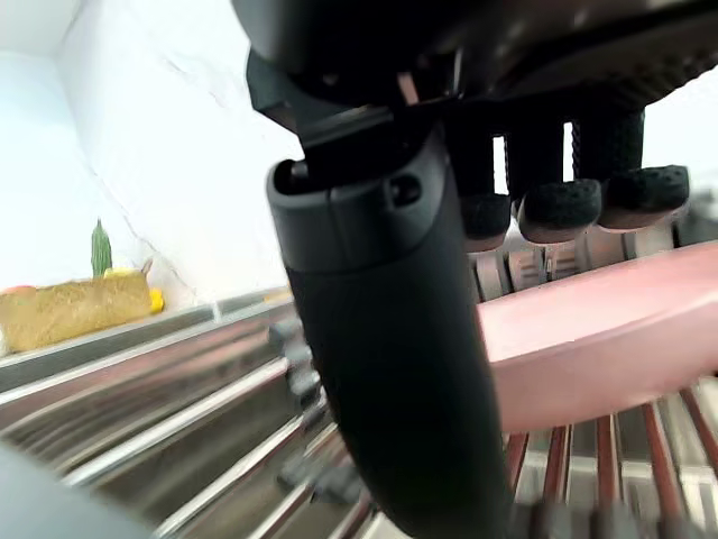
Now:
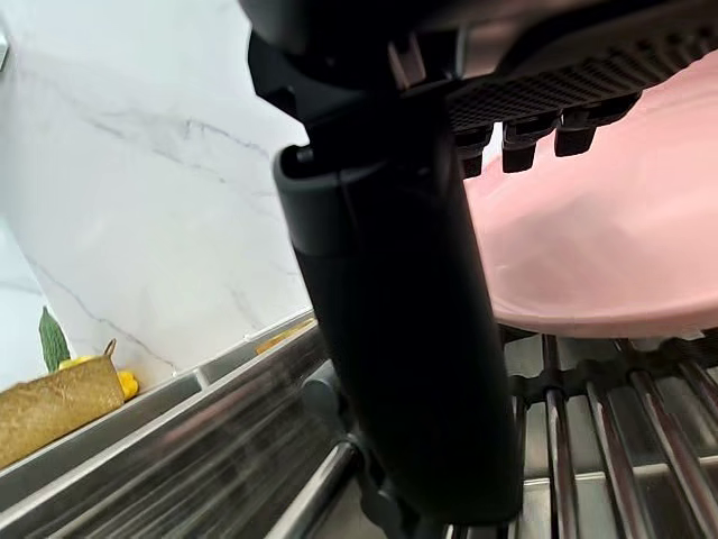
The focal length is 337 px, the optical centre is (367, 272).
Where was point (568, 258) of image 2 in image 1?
hidden
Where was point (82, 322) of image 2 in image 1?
[127, 238]
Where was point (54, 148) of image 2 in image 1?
[134, 90]
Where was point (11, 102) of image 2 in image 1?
[106, 41]
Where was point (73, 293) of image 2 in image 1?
[125, 213]
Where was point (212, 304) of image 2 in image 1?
[230, 252]
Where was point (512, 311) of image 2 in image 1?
hidden
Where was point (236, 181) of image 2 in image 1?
[270, 156]
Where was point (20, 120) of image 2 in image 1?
[111, 58]
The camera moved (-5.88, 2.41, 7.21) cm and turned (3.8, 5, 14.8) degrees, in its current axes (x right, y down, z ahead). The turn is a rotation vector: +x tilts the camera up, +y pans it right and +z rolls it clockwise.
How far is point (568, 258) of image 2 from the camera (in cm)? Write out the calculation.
Same point in image 1: hidden, so can't triangulate
Depth by eye ≈ 13.9 cm
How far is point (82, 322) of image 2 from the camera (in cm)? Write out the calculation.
Same point in image 1: (127, 238)
Lens distortion: small
With the camera's turn undone = (127, 238) rotated by (-3.8, -5, -14.8) degrees = (82, 329)
Parallax in y = 329 - 322 = 7 px, too small to triangulate
Depth by eye ≈ 53.1 cm
